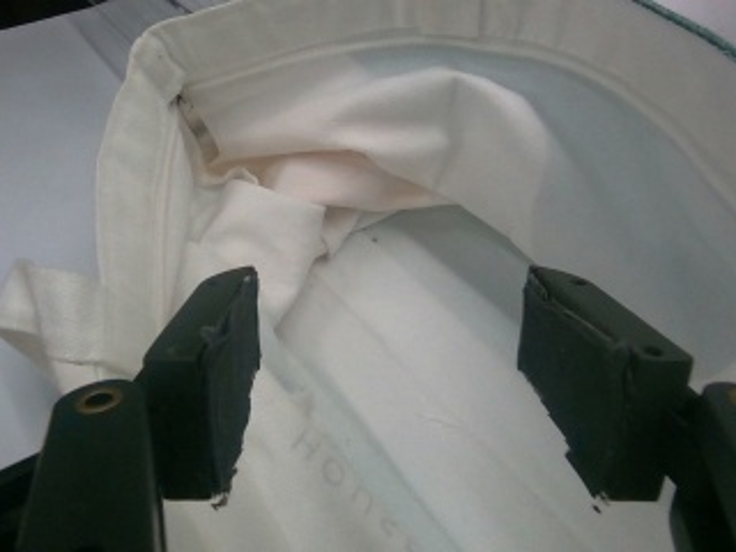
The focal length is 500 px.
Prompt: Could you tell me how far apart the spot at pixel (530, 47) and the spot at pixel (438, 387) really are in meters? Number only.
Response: 0.138

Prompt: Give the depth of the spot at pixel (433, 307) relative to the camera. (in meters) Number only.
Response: 0.235

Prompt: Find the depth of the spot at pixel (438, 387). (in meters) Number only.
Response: 0.211

